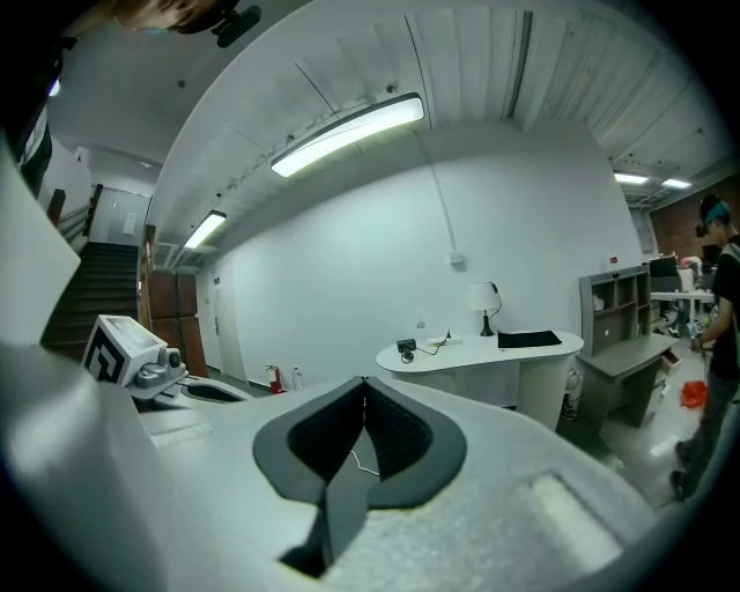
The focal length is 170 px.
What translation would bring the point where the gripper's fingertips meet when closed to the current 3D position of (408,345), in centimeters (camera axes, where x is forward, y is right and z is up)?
(94.7, 25.4, -27.1)

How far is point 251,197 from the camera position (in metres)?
1.805

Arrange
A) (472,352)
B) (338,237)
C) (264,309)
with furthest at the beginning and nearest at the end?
(264,309), (338,237), (472,352)

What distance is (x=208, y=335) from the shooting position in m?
2.741

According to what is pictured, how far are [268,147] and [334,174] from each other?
69.0 cm

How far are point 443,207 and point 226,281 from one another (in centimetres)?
313.8

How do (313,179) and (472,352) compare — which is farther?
(313,179)

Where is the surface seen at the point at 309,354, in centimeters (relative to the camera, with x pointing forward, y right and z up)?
(173.2, -62.7, -64.3)

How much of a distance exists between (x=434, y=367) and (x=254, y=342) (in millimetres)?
2296

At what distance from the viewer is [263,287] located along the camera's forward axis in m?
1.981

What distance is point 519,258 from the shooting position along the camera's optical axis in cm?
104.0

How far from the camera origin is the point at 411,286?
134.5 cm

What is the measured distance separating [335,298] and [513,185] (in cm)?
180.2

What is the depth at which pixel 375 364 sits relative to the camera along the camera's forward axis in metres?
1.466

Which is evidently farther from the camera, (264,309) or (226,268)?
(226,268)

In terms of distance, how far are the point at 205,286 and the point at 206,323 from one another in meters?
0.747

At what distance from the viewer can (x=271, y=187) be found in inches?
68.88

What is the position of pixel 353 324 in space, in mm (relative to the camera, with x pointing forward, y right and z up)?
(1534, -141, -276)

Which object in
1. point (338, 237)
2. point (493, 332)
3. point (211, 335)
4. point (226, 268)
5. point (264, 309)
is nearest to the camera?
point (493, 332)

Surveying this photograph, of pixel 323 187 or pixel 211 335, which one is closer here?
pixel 323 187

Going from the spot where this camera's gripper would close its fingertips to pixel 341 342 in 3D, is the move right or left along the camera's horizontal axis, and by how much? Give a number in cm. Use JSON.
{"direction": "left", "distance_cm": 24.8}

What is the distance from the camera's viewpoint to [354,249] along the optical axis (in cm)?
151.8

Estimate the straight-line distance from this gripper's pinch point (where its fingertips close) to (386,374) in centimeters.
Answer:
148.4

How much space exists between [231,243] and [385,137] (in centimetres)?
261.0

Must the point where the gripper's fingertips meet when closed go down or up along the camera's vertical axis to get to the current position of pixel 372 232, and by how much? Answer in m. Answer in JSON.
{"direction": "up", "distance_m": 0.568}

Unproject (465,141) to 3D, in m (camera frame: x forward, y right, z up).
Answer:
(1.128, 0.839, 1.323)

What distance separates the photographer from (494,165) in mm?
1060
